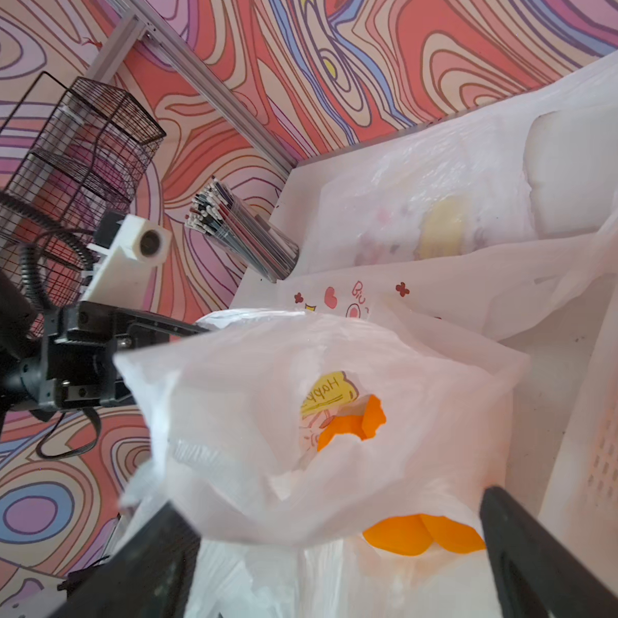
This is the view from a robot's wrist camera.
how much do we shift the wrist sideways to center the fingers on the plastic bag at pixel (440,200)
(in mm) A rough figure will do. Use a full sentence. To be in line with the plastic bag at pixel (440,200), the fingertips should slide 133 millimetres right.
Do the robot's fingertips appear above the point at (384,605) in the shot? Yes.
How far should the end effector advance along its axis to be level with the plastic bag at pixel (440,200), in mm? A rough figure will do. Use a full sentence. Along the tool axis, the plastic bag at pixel (440,200) sits beyond the tool tip by 423 millimetres.
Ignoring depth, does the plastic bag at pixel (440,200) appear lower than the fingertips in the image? No.
